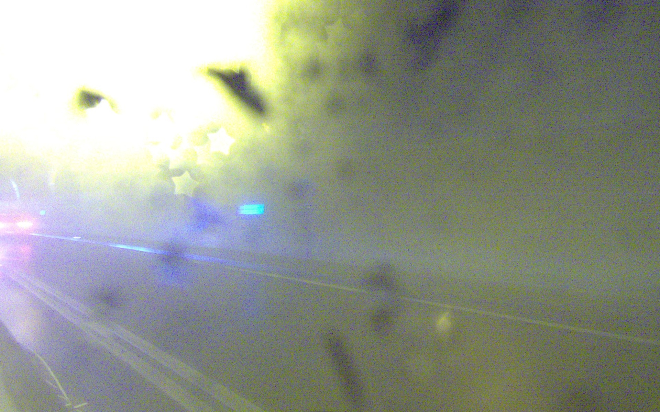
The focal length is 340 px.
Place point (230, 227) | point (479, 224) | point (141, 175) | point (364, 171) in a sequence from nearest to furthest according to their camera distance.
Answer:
point (479, 224) → point (364, 171) → point (230, 227) → point (141, 175)

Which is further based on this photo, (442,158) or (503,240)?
(442,158)

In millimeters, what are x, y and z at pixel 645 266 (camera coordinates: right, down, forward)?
(4495, 847, 4803)

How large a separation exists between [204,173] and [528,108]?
1037 cm

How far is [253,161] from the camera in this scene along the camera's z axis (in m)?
10.7

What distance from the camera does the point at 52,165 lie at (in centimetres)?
2316

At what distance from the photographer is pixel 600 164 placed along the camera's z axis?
522cm

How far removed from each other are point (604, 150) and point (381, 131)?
3.90m

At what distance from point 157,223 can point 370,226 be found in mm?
10854

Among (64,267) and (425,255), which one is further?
(64,267)

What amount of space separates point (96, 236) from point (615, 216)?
21284mm

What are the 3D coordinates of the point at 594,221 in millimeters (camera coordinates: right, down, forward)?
(4088, 250, 5208)

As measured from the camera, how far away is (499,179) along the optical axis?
20.1 feet

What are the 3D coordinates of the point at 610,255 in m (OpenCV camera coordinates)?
(4.22, 0.72, 5.07)

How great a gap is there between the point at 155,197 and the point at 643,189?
15.9 metres

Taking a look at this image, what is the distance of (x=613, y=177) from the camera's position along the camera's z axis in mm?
5140

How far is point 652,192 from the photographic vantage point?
15.9 feet

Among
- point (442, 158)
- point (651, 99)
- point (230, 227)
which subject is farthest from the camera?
point (230, 227)

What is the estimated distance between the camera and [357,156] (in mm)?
8054

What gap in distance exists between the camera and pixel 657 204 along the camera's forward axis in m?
4.80

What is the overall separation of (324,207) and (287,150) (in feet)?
6.67

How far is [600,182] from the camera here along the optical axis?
17.1 feet

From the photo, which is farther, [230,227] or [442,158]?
[230,227]
